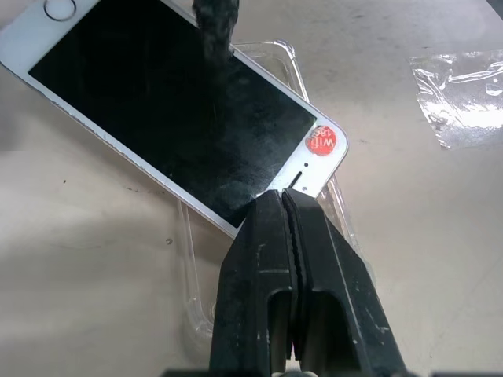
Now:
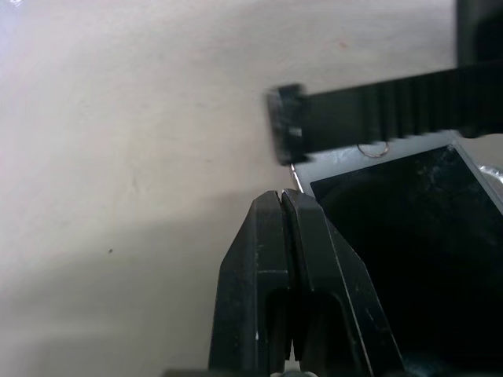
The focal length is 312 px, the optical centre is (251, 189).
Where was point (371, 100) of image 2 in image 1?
out of view
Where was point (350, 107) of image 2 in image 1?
out of view
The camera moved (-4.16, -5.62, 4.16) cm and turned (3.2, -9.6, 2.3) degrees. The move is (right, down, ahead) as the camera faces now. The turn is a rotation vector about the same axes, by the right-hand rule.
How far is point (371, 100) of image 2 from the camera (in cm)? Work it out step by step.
In image 1: out of view, so can't triangulate
Estimated depth ≈ 8.2 cm
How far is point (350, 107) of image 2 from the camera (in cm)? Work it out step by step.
In image 1: out of view, so can't triangulate
Estimated depth ≈ 8.2 cm
